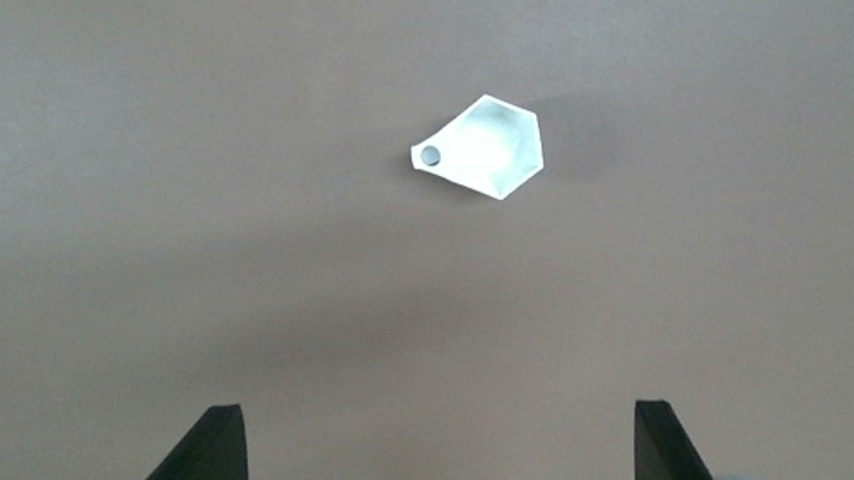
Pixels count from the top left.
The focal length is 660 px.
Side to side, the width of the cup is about 9.7 cm.
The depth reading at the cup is 61.3 cm.
